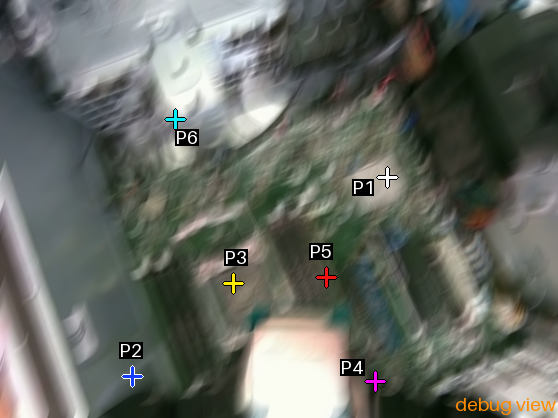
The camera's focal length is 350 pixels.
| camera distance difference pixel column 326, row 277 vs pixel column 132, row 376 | 6.5 cm. |
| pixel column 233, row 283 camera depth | 33.2 cm. |
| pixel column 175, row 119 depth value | 26.8 cm. |
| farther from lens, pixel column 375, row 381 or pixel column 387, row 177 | Pixel column 387, row 177. |
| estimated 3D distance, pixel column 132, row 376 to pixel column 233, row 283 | 11.4 cm. |
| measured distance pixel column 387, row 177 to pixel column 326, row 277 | 11.4 cm. |
